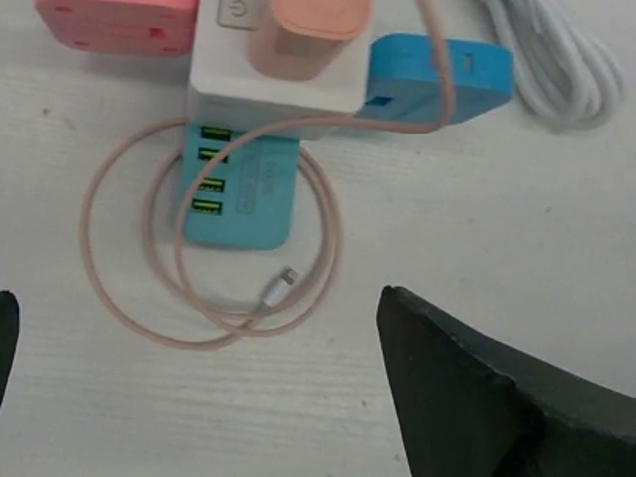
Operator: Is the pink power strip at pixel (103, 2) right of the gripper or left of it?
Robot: left
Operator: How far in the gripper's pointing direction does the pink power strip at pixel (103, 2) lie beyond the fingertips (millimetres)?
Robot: about 102 millimetres
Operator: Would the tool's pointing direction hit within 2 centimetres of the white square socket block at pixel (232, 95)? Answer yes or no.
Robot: yes
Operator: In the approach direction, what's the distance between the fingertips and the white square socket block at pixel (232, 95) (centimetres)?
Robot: about 7.6 centimetres
